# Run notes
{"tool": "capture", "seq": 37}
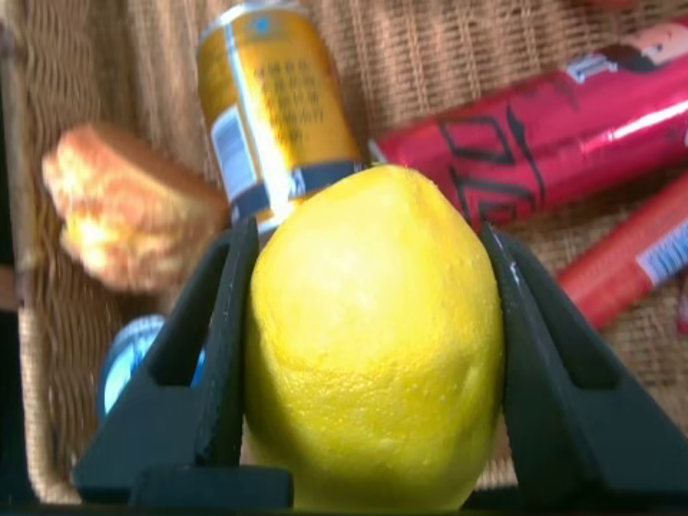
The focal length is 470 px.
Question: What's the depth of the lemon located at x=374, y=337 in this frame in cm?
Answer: 9.0 cm, roughly.

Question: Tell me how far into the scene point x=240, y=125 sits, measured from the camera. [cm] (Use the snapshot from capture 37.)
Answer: Around 19.3 cm.

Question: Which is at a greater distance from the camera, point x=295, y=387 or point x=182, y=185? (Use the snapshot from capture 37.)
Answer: Point x=182, y=185, I'd say.

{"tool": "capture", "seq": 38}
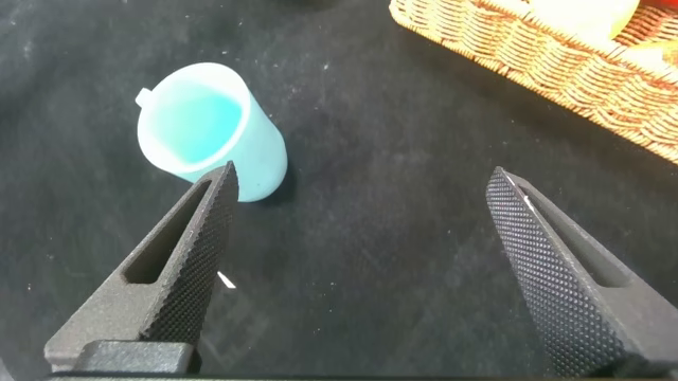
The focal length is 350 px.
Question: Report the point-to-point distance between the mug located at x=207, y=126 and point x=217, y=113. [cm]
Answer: Just about 1.3 cm.

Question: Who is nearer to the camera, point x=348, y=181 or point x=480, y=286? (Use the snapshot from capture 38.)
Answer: Point x=480, y=286 is closest.

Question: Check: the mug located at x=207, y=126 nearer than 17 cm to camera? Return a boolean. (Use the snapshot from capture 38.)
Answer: False

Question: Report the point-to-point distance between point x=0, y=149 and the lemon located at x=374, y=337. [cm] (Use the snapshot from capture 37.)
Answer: Straight line: 28.1 cm.

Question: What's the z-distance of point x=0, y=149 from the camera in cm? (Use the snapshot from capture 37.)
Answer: Looks like 26.3 cm.

